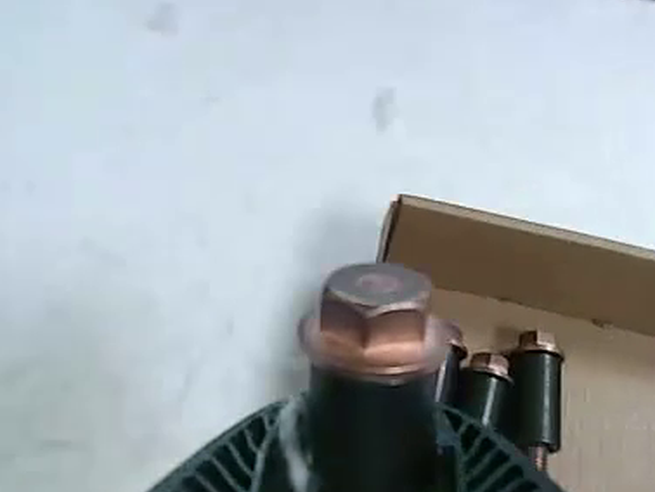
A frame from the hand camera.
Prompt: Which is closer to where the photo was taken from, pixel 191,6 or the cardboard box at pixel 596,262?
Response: The cardboard box at pixel 596,262.

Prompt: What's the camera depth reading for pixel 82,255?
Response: 31.6 centimetres.

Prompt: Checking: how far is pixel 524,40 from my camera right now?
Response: 41.1 centimetres.

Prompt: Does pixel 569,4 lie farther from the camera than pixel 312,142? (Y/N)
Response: Y.

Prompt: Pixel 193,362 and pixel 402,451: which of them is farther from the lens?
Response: Pixel 193,362.

